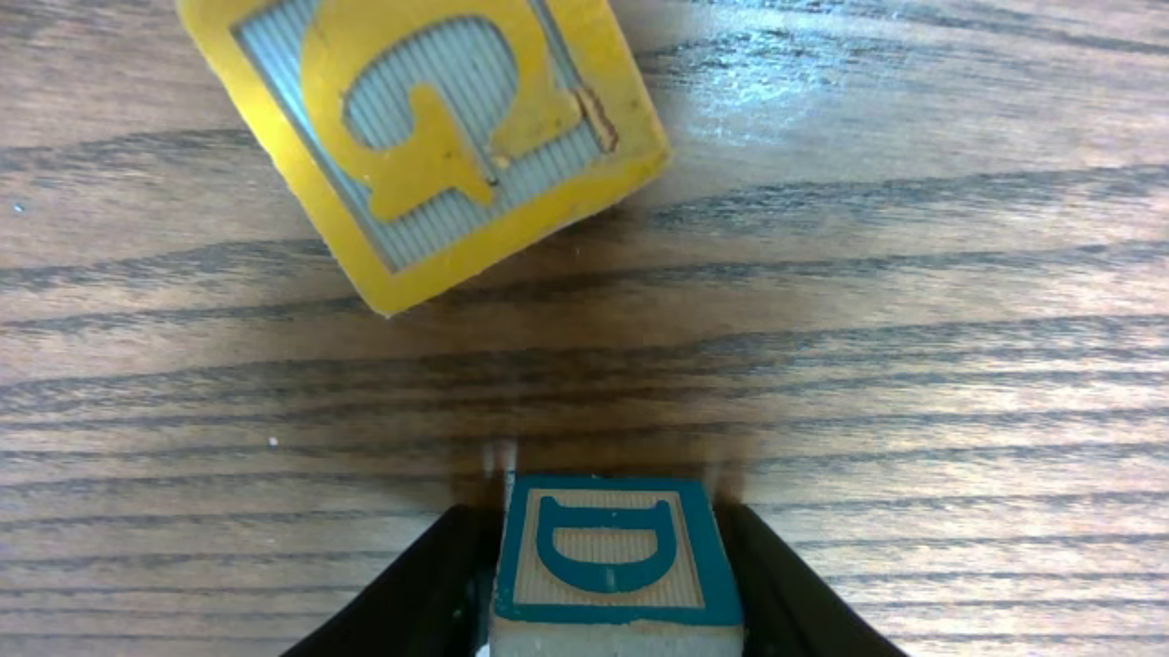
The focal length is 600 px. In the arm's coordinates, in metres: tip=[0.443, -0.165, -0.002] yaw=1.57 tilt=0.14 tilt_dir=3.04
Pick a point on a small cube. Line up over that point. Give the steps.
Small cube: pixel (618, 559)
Going straight down, the gripper lands at: (580, 529)
Gap right in the image ≈ 0.004 m
Gap up in the image ≈ 0.010 m, ignoring height (the point only appears below the landing spot because of the viewpoint)
Image right, in the arm's axes = (cos(yaw), sin(yaw)) = (cos(1.57), sin(1.57)) = (0.001, 1.000)
Image up, in the arm's axes = (-sin(yaw), cos(yaw)) = (-1.000, 0.001)
Move = gap right × image right + gap up × image up = 0.004 × (0.001, 1.000) + 0.010 × (-1.000, 0.001) = (-0.010, 0.004) m
Target = tip + move = (0.443, -0.165) + (-0.010, 0.004) = (0.433, -0.161) m
Length of the move = √((-0.010)² + 0.004²) = 0.011 m
Lined up already (within 0.02 m)? 0.011 < 0.02, so yes
